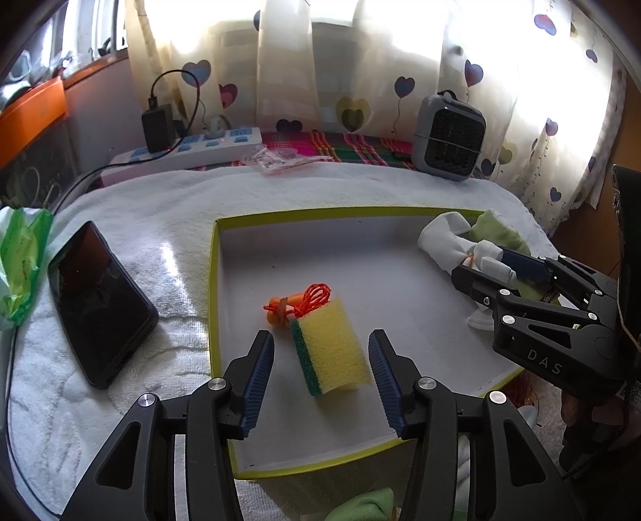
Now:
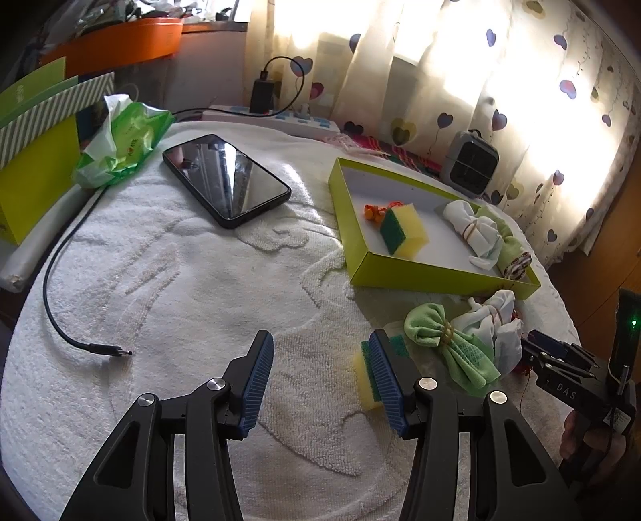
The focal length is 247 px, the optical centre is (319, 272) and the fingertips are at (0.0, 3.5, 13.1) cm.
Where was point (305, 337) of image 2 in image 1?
out of view
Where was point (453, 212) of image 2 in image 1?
[433, 242]
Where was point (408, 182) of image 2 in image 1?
[349, 215]
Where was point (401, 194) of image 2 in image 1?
[345, 232]
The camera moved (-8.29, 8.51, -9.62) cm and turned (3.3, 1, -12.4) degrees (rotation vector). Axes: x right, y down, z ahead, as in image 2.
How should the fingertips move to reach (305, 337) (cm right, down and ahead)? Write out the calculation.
Match in image 1: out of view, so can't triangulate
Depth ≈ 15.0 cm
Right of the camera = (x - centre x) · depth / focal length = (305 - 319) · 15.0 / 247 = -0.9 cm
Down from the camera = (y - centre y) · depth / focal length = (337 - 272) · 15.0 / 247 = 3.9 cm
From the fingertips = (right, down, depth) - fingertips = (-0.9, 3.9, 15.0) - (0.0, 3.5, 13.1) = (-0.9, 0.4, 1.9) cm
Between the fingers? no
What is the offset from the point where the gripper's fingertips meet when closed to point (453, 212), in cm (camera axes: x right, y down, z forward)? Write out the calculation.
Match in image 1: (433, 242)
Lens distortion: too large to triangulate
Depth ≈ 27.8 cm
Right of the camera ≈ 17.2 cm
Down from the camera ≈ -7.8 cm
From the fingertips = (right, down, depth) - fingertips = (17.2, -7.8, 27.8) - (0.0, 3.5, 13.1) = (17.2, -11.3, 14.7) cm
Between the fingers? no
